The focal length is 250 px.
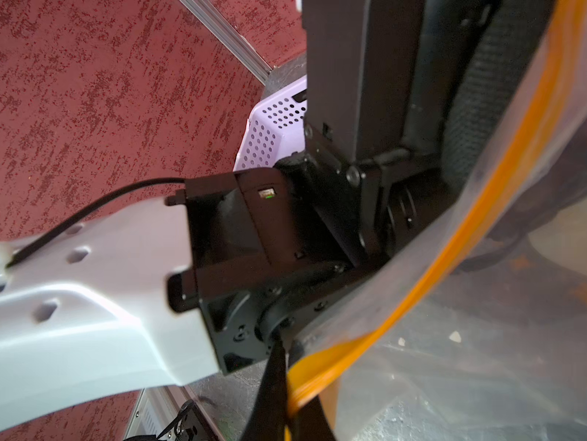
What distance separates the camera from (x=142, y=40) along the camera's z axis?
1.670ft

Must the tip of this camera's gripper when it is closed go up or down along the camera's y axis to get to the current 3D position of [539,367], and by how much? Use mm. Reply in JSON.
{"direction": "down", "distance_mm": 53}

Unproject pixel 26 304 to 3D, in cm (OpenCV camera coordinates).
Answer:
(-7.3, 2.1, 6.6)

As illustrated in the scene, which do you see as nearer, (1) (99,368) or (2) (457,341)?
(1) (99,368)

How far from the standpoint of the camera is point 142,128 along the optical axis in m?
0.522

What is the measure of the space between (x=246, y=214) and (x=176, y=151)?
56.5 centimetres

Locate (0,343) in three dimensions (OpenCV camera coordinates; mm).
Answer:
(-76, 30, 63)

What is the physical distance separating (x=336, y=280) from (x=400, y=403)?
227 mm

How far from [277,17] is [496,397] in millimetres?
697

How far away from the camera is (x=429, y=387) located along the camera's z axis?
228 mm

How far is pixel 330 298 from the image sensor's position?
0.279ft

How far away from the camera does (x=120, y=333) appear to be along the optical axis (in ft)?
0.228

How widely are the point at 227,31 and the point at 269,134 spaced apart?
0.334 meters

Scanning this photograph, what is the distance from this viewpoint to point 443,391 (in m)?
0.220

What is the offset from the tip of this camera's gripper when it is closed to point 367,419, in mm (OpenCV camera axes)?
(75, 136, 155)

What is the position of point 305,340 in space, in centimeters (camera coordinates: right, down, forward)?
(0.4, 4.0, 9.0)

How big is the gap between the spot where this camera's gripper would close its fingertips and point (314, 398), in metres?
0.029

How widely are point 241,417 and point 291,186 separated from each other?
0.372 meters

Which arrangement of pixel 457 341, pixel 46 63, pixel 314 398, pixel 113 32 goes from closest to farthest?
pixel 314 398, pixel 457 341, pixel 46 63, pixel 113 32

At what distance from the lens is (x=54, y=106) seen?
1.391ft

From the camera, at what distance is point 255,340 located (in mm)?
92

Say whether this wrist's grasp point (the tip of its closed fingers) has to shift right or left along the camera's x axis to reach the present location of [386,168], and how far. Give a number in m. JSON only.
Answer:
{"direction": "right", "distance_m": 0.032}

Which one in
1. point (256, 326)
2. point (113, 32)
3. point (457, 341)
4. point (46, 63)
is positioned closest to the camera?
point (256, 326)

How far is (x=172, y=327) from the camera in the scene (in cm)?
7.3

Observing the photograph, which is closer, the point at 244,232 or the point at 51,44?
the point at 244,232

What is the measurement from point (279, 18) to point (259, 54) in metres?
0.132

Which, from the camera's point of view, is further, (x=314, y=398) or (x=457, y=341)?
(x=457, y=341)
